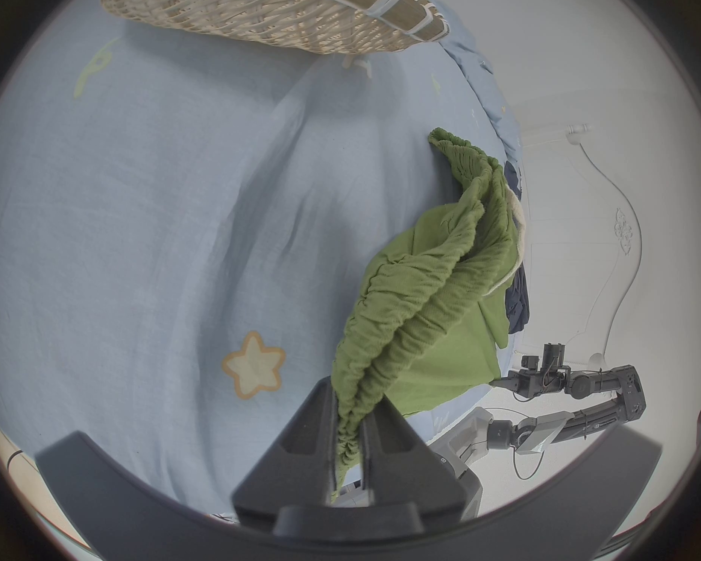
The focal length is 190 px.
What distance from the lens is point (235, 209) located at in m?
0.09

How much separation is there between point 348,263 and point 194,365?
109 mm

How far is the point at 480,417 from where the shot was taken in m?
0.42

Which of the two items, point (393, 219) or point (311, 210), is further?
point (393, 219)

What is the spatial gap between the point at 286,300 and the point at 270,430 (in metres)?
0.09

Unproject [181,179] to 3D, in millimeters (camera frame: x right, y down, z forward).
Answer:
(-81, -48, 68)

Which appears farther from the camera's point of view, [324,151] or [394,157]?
[394,157]

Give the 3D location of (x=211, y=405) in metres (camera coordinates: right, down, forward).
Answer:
(-0.074, 0.067, 0.079)

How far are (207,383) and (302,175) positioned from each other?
128mm

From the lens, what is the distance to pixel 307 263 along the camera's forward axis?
0.371ft

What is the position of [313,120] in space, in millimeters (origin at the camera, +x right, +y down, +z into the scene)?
(-24, -107, 106)

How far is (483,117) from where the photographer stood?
409 millimetres

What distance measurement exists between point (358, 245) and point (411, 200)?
8.2 cm

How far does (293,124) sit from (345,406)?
15.3 cm

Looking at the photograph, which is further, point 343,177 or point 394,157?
point 394,157

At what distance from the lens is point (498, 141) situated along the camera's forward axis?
0.52m

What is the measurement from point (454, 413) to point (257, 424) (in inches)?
14.24

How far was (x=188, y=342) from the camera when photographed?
0.07 m

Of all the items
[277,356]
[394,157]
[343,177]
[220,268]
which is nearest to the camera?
[220,268]

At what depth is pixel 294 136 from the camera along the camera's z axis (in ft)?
0.33

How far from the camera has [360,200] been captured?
0.442ft

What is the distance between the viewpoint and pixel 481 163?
154 mm

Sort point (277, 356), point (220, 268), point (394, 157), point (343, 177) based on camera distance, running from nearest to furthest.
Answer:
point (220, 268) < point (277, 356) < point (343, 177) < point (394, 157)
